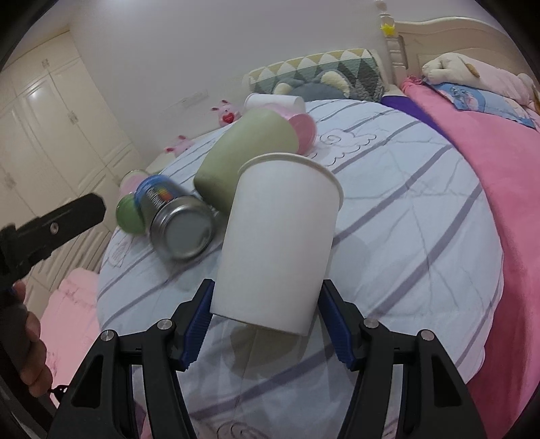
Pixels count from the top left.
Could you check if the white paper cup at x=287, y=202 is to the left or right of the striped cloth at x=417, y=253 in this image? left
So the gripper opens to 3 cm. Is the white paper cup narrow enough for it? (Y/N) N
